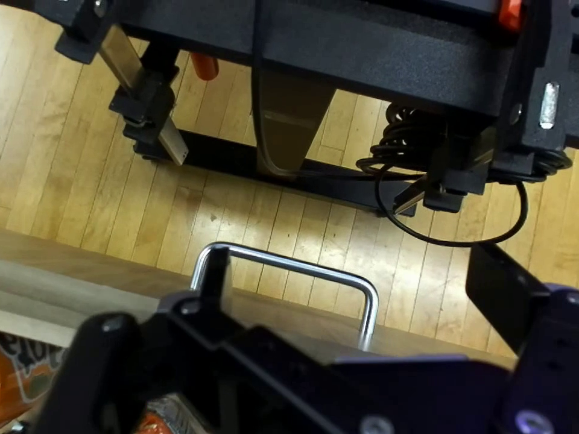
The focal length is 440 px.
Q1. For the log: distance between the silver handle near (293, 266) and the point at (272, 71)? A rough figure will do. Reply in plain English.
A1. My estimate is 0.11 meters.

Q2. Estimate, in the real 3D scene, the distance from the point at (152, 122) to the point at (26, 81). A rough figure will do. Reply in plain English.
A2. approx 0.91 meters

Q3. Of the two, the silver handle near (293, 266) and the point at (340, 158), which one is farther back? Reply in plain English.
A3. The point at (340, 158).

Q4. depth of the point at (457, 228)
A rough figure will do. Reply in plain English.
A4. Looks like 1.06 meters.

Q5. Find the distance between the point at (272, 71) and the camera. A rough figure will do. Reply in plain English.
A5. The depth is 0.23 meters.

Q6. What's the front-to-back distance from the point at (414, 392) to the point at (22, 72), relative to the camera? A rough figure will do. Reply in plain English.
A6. Looks like 0.90 meters.

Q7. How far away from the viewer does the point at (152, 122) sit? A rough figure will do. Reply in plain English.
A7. The point at (152, 122) sits about 0.29 meters away.

